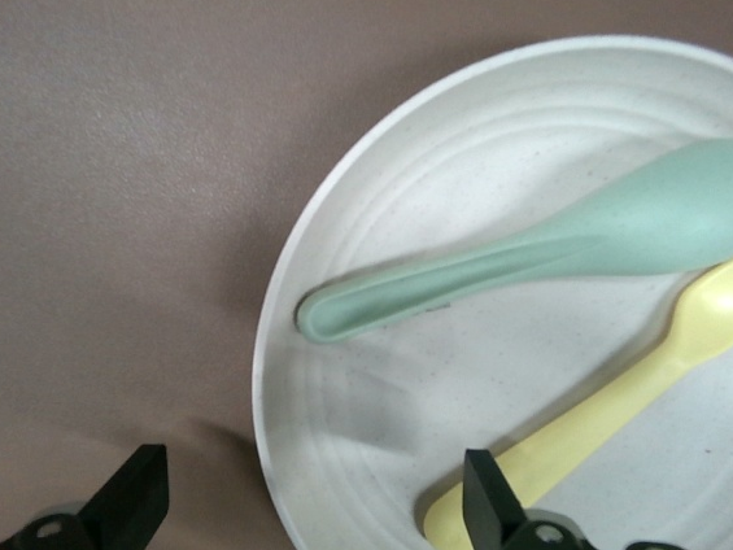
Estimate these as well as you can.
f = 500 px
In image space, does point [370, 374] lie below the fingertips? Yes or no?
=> No.
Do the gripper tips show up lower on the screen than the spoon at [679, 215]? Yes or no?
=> Yes.
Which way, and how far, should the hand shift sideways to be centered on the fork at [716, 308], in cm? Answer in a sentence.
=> The left/right gap between the gripper fingers and the fork at [716, 308] measures 13.1 cm right.
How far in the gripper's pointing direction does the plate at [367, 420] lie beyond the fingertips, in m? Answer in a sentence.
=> In the gripper's forward direction, the gap from the tips to the plate at [367, 420] measures 0.008 m.
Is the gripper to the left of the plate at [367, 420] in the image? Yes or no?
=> yes
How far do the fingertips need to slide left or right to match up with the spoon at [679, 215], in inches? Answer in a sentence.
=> The side offset from the fingertips to the spoon at [679, 215] works out to 4.2 in right.
